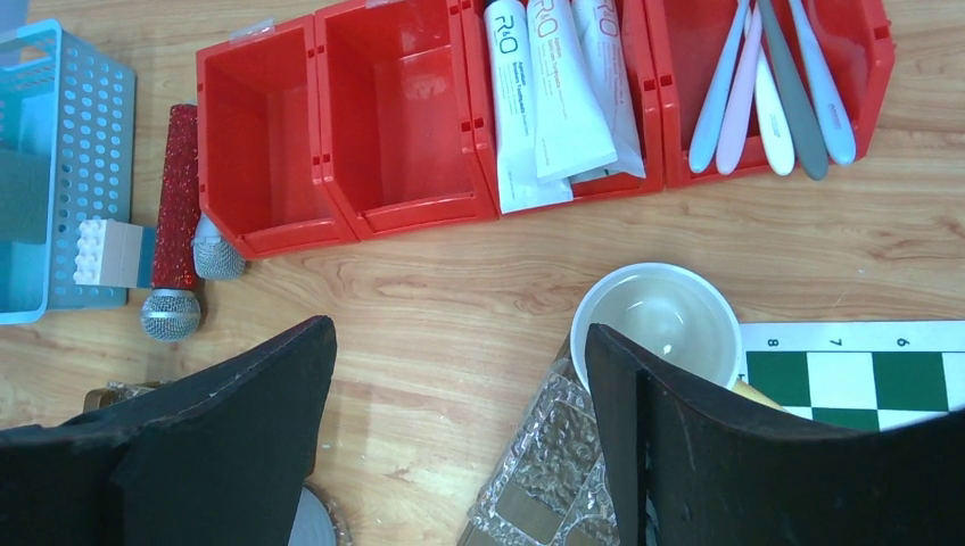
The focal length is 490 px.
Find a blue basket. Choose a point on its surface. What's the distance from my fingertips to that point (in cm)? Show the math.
Where the fingertips would meet: pixel (458, 329), depth ≈ 14.9 cm
Blue basket: pixel (68, 85), depth ≈ 47.4 cm
Forward = object depth - fingertip depth = 47.4 - 14.9 = 32.5 cm
Right of the fingertips ≈ -39.5 cm
Down from the fingertips ≈ -19.9 cm
Distance = √(forward² + right² + down²) = √(32.5² + (-39.5)² + (-19.9)²) = 54.9 cm
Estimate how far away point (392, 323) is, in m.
0.43
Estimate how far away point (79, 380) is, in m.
0.54
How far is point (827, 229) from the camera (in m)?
0.33
